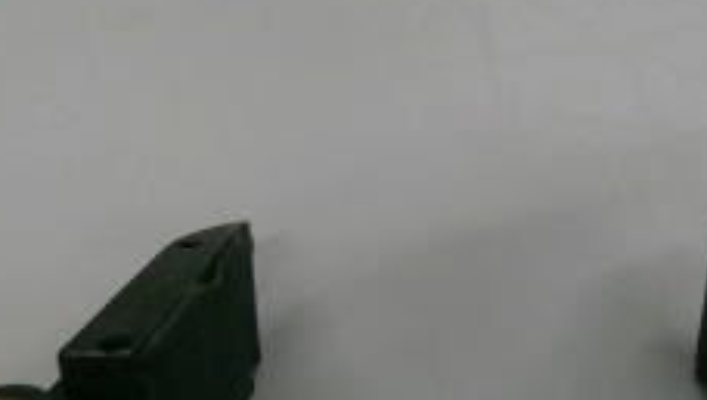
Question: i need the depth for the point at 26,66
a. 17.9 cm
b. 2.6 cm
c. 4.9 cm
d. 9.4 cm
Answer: a

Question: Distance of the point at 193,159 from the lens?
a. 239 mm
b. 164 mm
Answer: b

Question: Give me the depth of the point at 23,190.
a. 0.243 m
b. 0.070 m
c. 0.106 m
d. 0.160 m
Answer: d

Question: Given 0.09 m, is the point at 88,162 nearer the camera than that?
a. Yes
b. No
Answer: b

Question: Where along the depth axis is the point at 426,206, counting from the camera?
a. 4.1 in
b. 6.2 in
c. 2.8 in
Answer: b

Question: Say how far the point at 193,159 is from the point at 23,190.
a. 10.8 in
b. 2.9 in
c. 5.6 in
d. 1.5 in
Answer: d

